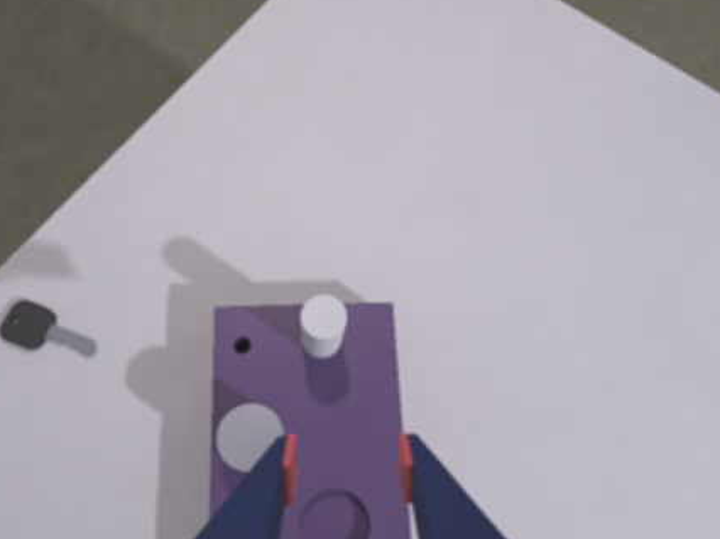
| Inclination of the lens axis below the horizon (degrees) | 68 deg |
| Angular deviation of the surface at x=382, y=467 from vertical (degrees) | 90 deg |
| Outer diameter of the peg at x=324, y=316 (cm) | 1.9 cm |
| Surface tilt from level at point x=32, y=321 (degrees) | 0 deg |
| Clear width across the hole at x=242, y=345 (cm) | 0.9 cm |
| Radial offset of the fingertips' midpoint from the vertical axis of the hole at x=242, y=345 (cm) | 6.9 cm |
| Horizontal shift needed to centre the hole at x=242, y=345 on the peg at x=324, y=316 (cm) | 3.8 cm |
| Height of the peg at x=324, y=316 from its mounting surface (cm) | 3.9 cm |
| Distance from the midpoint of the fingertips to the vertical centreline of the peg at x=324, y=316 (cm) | 5.7 cm |
